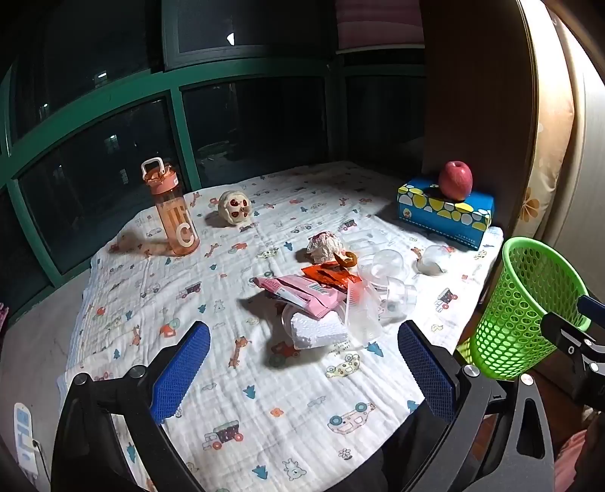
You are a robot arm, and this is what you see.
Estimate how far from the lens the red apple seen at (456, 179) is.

14.8 inches

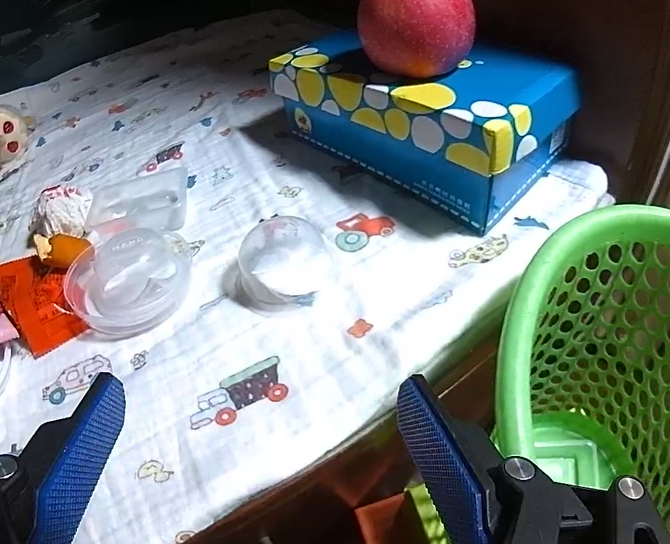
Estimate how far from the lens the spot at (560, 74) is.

10.5 inches

